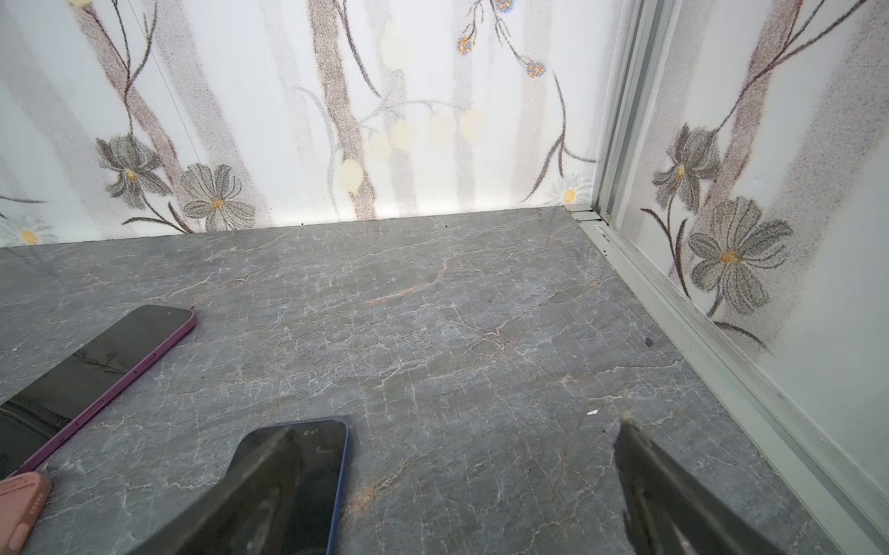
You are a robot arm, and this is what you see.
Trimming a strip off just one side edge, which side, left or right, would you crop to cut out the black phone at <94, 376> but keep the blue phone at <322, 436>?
left
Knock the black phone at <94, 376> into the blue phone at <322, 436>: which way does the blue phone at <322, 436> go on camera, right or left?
right
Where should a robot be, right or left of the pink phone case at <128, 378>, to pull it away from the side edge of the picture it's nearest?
right
